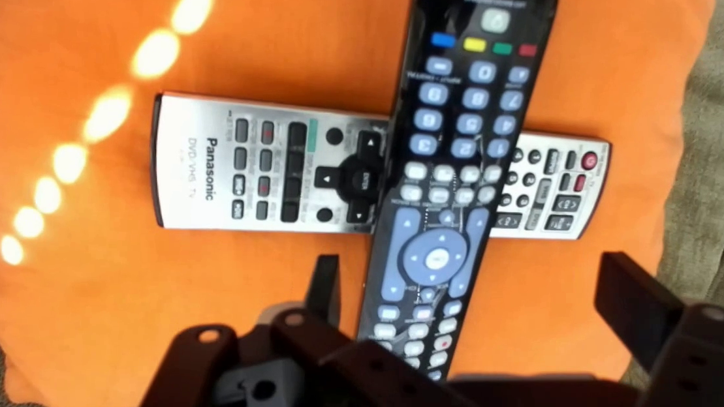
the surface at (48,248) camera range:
20.2 cm.
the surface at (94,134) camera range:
18.6 cm.
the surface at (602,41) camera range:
20.2 cm.
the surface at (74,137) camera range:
18.6 cm.
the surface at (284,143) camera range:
17.7 cm.
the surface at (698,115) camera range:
43.6 cm.
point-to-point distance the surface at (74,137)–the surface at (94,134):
0.8 cm.
